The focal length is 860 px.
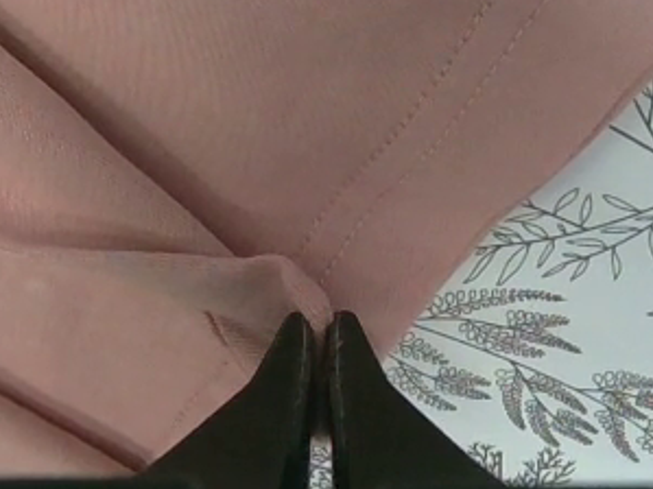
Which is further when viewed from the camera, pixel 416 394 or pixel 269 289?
pixel 416 394

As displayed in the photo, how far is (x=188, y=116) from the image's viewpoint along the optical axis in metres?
0.152

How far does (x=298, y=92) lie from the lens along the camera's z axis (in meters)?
0.148

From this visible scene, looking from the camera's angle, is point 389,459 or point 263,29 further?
point 263,29

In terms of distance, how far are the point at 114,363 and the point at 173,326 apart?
17mm

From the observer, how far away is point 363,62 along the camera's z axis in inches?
5.68

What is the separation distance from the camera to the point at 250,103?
0.491 ft

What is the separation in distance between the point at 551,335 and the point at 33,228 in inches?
4.09

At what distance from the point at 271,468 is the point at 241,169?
0.082 m

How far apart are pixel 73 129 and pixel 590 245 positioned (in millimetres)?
99

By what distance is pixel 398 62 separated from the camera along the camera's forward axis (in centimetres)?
14.4

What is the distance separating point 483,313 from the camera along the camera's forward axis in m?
0.173

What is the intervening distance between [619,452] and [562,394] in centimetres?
2.2

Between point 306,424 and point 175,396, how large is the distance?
0.297 feet

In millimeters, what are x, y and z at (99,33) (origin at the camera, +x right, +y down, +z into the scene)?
(-39, -36, 147)

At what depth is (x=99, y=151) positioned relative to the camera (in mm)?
155

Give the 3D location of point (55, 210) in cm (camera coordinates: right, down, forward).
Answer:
(-5.0, -0.6, 15.8)

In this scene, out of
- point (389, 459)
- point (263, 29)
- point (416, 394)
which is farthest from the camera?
point (416, 394)

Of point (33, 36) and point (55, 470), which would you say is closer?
point (33, 36)

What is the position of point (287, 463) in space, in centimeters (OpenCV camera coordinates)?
(-0.4, 2.1, 8.4)

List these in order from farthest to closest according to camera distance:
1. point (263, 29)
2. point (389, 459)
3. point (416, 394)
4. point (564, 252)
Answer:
point (416, 394)
point (564, 252)
point (263, 29)
point (389, 459)

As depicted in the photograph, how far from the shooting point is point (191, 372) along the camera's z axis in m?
0.175

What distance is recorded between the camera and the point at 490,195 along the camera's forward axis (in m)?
0.156
